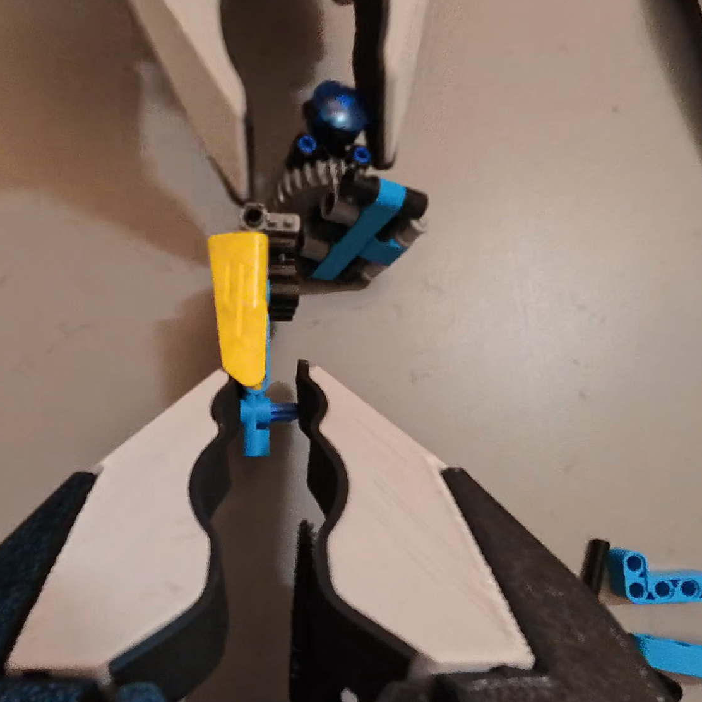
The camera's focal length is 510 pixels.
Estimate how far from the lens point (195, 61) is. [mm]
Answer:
124 mm
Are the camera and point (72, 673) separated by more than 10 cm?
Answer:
No
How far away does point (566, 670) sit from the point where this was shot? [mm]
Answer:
62 mm
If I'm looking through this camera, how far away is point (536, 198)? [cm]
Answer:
19.4 cm
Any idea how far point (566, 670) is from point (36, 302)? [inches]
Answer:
6.6 in
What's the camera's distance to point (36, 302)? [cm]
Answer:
15.6 cm
